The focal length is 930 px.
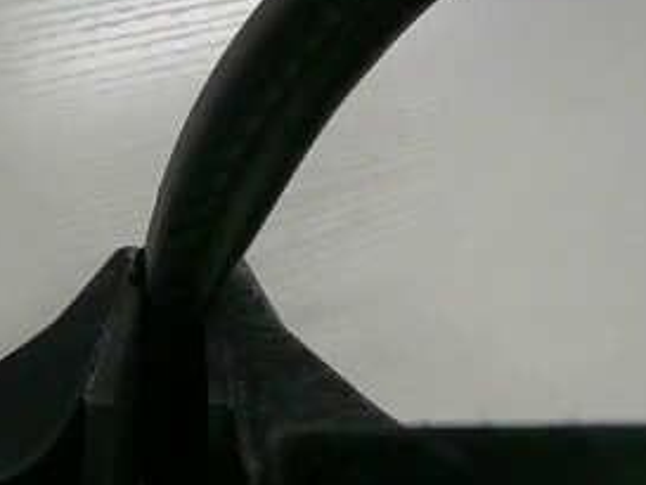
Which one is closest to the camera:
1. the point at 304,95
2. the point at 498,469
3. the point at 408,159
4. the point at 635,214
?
the point at 498,469

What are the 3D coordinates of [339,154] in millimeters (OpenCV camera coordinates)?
(6, -33, 353)

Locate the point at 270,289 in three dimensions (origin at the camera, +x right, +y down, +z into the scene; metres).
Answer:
(-0.020, 0.017, 0.343)

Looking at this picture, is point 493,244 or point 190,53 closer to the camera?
point 190,53

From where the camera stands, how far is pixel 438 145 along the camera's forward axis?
366 mm

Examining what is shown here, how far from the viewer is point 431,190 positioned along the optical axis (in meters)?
0.364

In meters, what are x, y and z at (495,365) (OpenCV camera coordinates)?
(0.065, 0.047, 0.371)

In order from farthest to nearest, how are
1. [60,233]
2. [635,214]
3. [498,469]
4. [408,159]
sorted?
[635,214] > [408,159] > [60,233] > [498,469]

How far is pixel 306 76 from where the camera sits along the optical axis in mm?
109

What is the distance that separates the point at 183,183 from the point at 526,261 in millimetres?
281

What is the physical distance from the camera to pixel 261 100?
0.361 feet

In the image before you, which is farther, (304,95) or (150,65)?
(150,65)

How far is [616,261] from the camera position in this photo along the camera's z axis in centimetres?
39.0

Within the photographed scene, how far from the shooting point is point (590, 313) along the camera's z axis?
38.5 cm

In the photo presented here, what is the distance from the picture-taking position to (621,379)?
0.389 metres

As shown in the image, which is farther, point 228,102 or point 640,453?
point 228,102

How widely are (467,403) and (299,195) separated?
0.103 meters

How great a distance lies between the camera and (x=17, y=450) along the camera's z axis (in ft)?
0.228

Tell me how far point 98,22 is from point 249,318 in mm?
241

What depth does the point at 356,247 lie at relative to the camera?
354mm

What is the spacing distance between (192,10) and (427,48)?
0.094 metres

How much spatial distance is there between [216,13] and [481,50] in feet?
0.356
